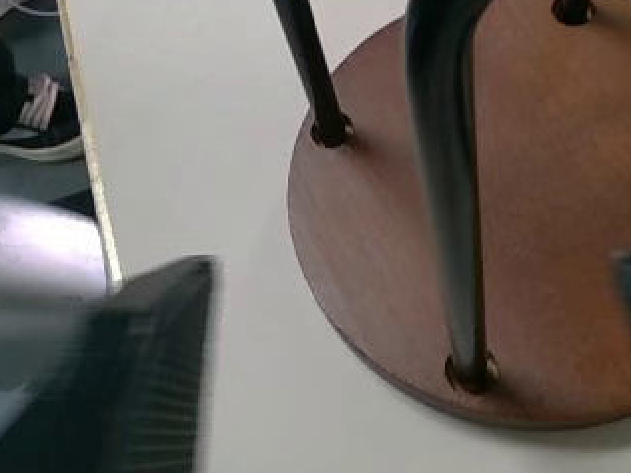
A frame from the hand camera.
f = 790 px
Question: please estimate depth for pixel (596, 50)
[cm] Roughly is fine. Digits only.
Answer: 19

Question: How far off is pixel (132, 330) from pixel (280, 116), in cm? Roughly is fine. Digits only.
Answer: 14

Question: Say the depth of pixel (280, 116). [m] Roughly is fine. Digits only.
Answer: 0.21

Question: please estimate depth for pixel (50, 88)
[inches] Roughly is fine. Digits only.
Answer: 46

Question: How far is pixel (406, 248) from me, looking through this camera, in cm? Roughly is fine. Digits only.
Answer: 18

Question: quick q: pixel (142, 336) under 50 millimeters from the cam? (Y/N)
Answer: N

